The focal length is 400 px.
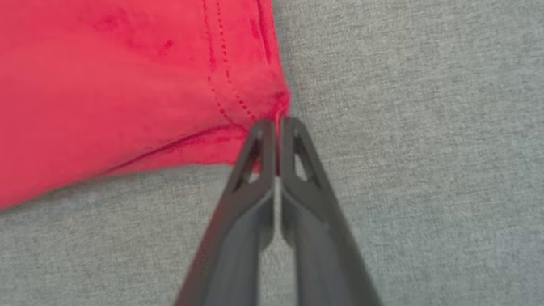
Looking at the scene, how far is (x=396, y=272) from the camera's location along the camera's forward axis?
0.15 meters

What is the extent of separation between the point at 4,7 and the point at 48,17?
0.071 ft

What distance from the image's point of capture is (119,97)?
14.1cm

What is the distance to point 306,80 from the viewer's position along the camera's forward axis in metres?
0.15

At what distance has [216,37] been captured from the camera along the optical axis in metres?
0.14

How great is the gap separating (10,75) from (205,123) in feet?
0.27

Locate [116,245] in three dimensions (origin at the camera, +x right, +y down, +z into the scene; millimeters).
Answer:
(-61, 36, 160)

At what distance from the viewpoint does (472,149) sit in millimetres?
146

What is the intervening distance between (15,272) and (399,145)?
0.16m

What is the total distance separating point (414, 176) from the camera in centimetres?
14.9

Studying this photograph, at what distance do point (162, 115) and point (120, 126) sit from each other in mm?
17

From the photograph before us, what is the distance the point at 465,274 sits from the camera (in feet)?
0.50

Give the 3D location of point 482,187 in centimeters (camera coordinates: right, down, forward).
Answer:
(7.5, 1.2, 14.7)

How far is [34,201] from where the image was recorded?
0.16 meters

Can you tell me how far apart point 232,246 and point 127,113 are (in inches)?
3.48

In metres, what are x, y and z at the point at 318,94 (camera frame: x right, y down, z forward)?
(0.017, -0.022, 0.149)

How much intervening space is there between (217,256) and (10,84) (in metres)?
0.13

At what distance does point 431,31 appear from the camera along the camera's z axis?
0.14m
